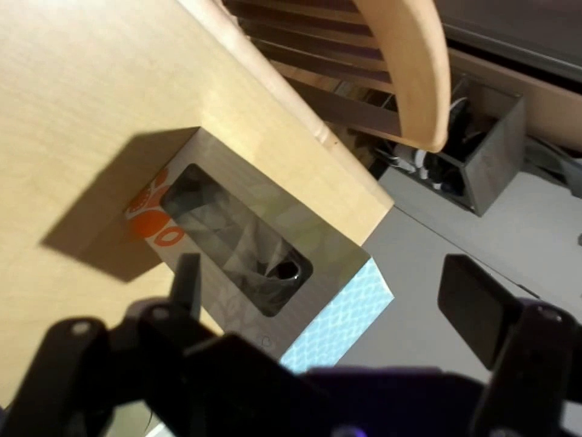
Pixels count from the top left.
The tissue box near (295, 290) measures 11.8 cm across.
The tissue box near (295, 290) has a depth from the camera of 34.0 cm.
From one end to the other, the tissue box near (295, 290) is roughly 24.8 cm.
